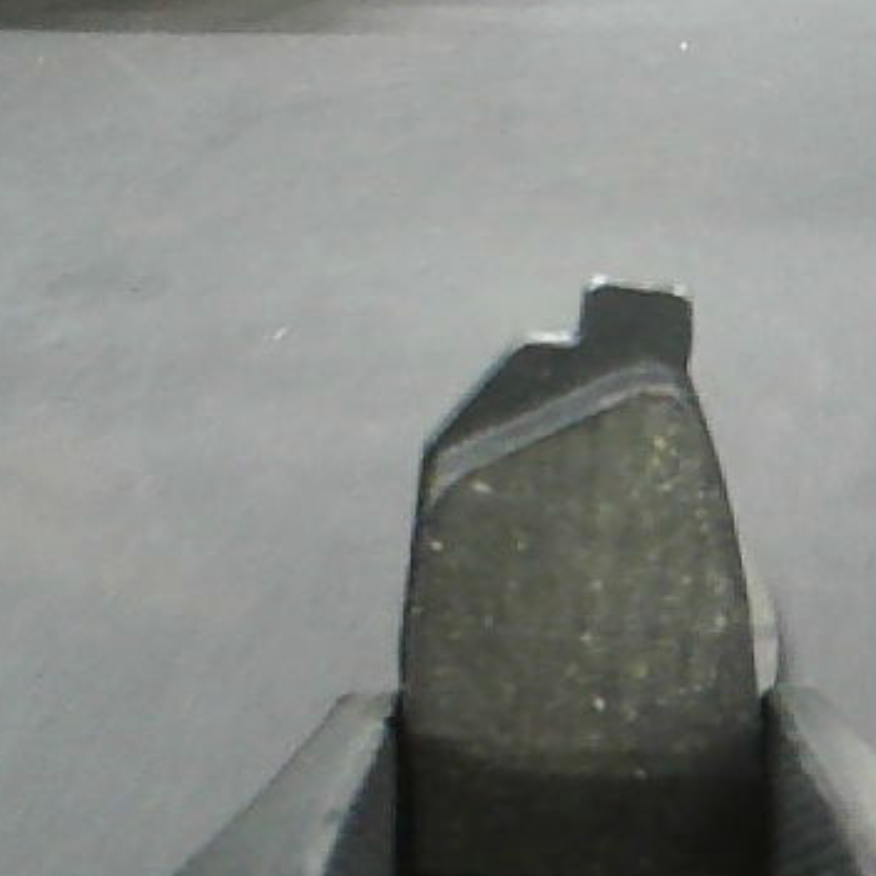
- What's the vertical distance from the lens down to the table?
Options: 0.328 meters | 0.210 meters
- 0.328 meters
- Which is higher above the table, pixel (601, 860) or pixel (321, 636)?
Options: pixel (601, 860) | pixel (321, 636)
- pixel (601, 860)
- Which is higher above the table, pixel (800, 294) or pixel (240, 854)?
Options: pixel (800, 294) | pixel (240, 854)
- pixel (240, 854)
